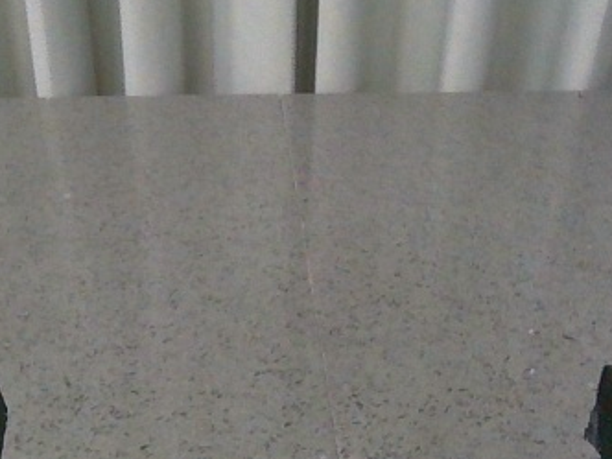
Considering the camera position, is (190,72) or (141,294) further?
(190,72)

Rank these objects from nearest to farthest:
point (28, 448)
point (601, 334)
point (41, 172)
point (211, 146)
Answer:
point (28, 448)
point (601, 334)
point (41, 172)
point (211, 146)

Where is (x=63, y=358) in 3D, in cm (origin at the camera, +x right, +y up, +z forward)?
(-11.7, -6.2, 34.3)

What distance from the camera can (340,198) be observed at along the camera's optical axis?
0.502 meters

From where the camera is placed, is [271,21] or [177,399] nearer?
[177,399]

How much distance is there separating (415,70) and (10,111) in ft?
1.241

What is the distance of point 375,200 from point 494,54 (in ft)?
0.945

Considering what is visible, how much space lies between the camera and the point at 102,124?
0.596 metres

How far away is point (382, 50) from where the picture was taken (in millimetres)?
704

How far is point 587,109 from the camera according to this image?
26.40 inches

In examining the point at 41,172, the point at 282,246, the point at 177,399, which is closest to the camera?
the point at 177,399

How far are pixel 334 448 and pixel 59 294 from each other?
6.87 inches

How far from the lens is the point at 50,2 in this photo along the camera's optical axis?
62.7 centimetres

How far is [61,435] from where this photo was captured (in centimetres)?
30.1

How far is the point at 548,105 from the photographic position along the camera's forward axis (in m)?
0.676

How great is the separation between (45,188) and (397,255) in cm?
24.3

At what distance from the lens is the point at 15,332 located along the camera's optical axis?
1.169 ft

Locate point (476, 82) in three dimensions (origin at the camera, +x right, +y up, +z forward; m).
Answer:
(0.158, 0.139, 0.714)

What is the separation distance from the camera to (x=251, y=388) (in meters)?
0.336

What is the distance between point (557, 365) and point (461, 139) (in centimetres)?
27.3

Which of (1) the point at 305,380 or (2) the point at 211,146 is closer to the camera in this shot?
(1) the point at 305,380

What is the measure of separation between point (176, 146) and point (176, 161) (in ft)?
0.090

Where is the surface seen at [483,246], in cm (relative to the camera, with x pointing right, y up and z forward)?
(10.6, -1.0, 45.9)
